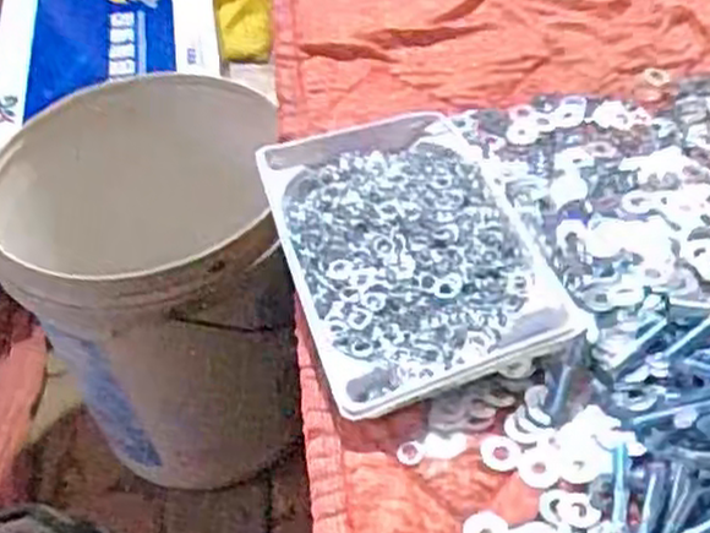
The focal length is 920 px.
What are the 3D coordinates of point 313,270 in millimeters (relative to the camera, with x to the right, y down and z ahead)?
(-26, 2, 586)

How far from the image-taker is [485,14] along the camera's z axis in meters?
0.759

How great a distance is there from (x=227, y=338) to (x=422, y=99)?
0.881 feet

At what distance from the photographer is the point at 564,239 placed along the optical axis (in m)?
0.597

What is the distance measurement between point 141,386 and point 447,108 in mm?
395

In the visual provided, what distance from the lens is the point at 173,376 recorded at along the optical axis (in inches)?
33.22

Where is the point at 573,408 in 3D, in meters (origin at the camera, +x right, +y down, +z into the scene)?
(0.126, 0.082, 0.532)

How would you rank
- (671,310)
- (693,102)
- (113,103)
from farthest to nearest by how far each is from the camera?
(113,103) > (693,102) > (671,310)

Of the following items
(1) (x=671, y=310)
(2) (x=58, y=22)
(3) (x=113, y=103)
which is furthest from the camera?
(2) (x=58, y=22)

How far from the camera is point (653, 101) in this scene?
2.315 ft

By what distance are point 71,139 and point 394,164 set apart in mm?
436

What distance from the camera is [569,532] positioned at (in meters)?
0.488

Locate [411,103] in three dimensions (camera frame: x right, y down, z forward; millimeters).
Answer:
(43, -123, 705)

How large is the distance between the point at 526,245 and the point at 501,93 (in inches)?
6.93

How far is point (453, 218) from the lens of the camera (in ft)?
1.982

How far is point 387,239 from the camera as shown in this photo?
1.950 feet

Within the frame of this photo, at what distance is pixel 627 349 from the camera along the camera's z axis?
1.741ft

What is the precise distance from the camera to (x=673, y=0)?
0.772 metres

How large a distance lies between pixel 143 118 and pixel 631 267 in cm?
52.7

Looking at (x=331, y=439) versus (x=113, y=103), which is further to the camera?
(x=113, y=103)

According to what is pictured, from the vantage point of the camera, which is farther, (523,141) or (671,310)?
(523,141)

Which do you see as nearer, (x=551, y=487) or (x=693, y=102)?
(x=551, y=487)

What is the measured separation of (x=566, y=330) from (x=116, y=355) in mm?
442
